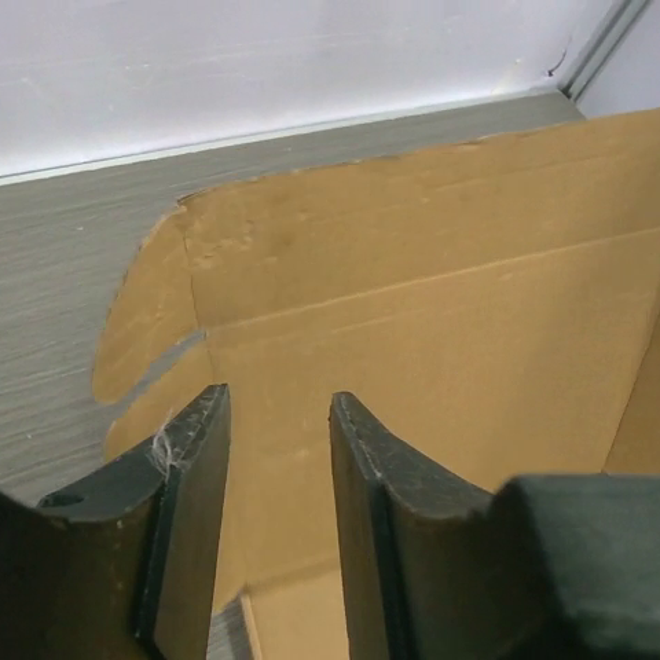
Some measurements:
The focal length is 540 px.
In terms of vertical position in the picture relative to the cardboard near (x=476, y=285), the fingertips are further down.
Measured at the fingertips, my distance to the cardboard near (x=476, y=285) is 149 mm.
